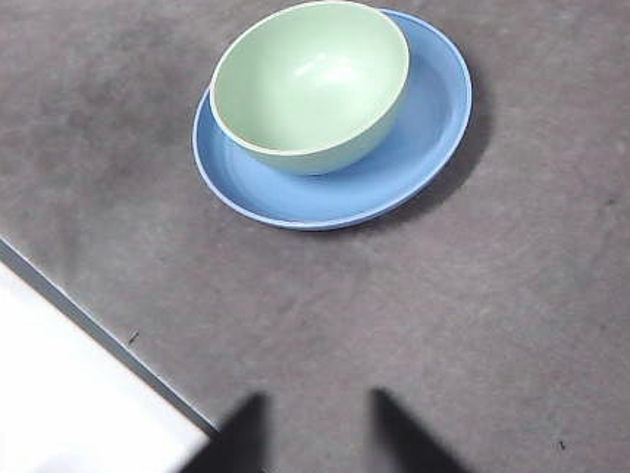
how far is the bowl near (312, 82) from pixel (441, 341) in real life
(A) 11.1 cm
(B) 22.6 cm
B
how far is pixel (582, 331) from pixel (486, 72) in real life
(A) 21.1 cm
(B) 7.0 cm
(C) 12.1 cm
A
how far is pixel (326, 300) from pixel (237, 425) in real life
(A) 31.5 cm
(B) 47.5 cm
A
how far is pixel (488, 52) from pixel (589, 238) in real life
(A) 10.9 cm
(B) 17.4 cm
B
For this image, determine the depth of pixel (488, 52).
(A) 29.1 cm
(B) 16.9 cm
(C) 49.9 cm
C
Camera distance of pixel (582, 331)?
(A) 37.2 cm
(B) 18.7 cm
A
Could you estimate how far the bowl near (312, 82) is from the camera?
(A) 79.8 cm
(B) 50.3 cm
B
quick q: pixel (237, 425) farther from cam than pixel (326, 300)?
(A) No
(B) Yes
A
